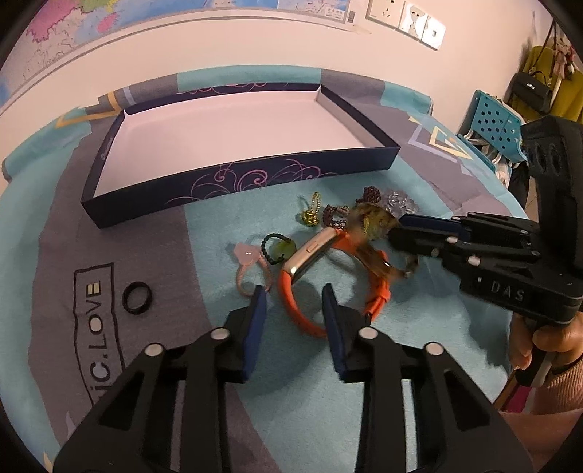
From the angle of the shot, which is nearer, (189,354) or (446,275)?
(189,354)

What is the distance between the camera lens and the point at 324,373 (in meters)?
0.10

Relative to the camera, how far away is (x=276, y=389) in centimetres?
9.7

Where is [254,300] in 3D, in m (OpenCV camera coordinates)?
(-0.018, 0.031, 0.101)

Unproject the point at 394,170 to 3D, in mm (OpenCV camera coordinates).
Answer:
(116, -74, 229)

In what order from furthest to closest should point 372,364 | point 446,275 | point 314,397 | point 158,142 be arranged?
point 158,142
point 446,275
point 314,397
point 372,364

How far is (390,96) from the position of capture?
415 mm

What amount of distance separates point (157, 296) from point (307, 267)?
9.4 cm

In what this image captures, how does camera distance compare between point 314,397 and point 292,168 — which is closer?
point 314,397

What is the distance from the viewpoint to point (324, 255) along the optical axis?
0.15 meters

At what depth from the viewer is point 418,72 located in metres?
0.39

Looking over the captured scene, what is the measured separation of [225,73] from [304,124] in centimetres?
17.4

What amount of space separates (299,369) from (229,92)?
31.8 cm

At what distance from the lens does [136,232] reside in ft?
0.45

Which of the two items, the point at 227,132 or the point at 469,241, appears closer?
the point at 469,241

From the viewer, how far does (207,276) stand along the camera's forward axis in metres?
0.13

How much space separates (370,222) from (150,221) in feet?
0.53

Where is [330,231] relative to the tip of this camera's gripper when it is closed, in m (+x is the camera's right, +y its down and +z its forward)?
(0.023, -0.037, 0.004)

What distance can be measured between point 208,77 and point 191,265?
30.9 centimetres

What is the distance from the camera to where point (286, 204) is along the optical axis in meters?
0.17

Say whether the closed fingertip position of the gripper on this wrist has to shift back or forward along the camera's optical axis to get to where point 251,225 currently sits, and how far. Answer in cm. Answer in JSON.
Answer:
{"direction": "forward", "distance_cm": 2.6}

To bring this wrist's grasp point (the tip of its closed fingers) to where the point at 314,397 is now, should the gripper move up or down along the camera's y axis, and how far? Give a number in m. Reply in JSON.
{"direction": "down", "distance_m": 0.052}

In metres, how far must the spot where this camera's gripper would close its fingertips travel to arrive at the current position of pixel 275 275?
0.02

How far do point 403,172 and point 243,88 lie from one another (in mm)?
237

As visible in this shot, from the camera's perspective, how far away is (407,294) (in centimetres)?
14.0

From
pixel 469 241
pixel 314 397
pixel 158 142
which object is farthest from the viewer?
pixel 158 142

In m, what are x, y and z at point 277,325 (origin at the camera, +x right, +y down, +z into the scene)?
(-0.008, 0.051, 0.119)
